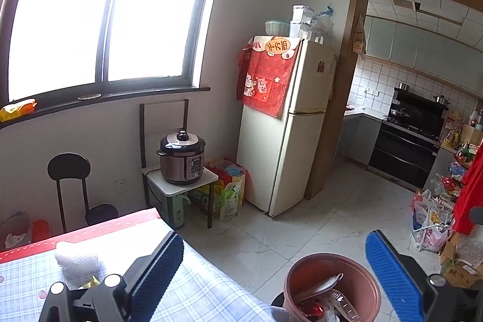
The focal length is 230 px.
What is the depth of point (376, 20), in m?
2.61
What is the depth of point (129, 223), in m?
0.51
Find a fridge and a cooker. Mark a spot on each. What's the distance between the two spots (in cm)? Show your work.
Fridge: pixel (276, 149), depth ≈ 160.7 cm
Cooker: pixel (181, 151), depth ≈ 114.4 cm
Offset across the image ≈ 50.6 cm
Depth offset = 160.7 - 114.4 = 46.3 cm
Distance = √(offset across the image² + depth offset²) = √(50.6² + 46.3²) = 68.6 cm
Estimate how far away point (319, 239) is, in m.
1.69
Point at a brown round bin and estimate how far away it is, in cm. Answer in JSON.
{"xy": [358, 284], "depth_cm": 56.3}
